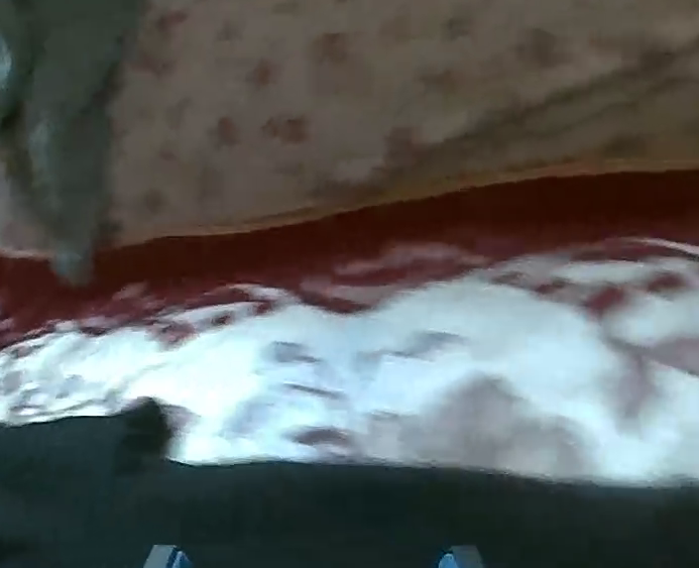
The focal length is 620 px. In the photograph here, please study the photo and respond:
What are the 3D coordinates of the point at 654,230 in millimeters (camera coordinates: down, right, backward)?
(-34, 160, -302)

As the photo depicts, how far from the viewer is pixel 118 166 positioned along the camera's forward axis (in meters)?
0.578

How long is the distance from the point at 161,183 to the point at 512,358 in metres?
0.403

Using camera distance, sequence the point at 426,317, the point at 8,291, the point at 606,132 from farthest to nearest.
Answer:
the point at 8,291
the point at 606,132
the point at 426,317

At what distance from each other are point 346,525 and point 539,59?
0.305 metres

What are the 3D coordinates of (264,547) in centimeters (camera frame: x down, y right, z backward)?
(9.3, -3.0, -20.7)

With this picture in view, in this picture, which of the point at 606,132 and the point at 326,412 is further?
the point at 606,132

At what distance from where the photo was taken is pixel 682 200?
31.7 centimetres

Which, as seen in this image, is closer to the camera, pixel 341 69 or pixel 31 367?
pixel 341 69

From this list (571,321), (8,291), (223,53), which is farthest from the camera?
(8,291)

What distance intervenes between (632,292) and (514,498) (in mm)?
130

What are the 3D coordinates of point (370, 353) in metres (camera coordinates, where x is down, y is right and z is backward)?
(0.033, 0.010, -0.300)

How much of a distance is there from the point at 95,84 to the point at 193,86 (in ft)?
0.383

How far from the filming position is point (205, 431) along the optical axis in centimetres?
30.9

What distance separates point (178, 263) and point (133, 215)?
0.094 m

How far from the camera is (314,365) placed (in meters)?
0.316

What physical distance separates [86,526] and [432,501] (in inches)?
6.74

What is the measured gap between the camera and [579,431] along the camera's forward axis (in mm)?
211

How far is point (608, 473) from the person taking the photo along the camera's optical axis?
19.1 cm

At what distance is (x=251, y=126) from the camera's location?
0.490 metres

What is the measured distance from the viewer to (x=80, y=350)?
0.468m

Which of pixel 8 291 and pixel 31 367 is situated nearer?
pixel 31 367

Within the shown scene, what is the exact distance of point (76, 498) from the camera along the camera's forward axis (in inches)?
10.89
